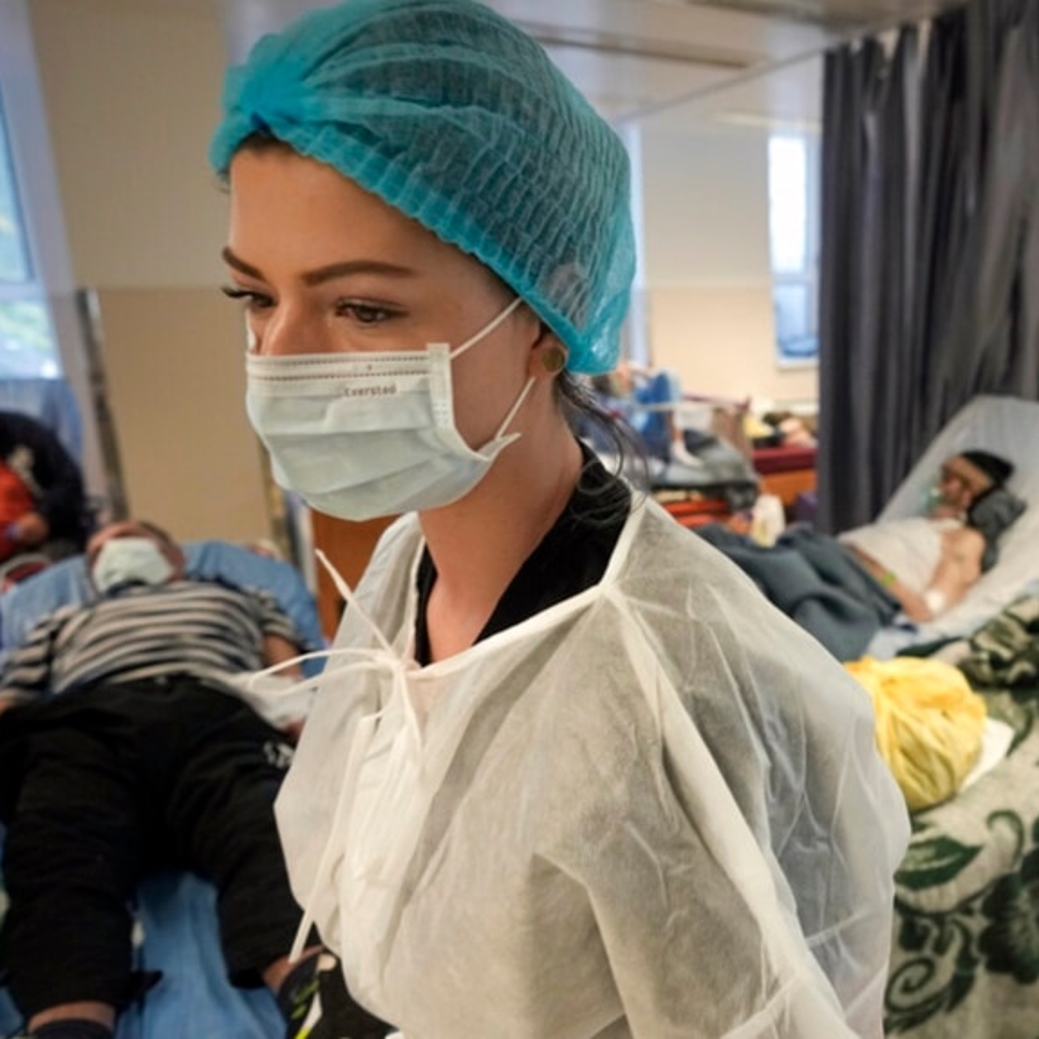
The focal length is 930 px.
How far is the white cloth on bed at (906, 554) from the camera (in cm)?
277.0
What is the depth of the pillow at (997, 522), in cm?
276.0
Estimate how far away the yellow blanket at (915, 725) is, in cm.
157.1
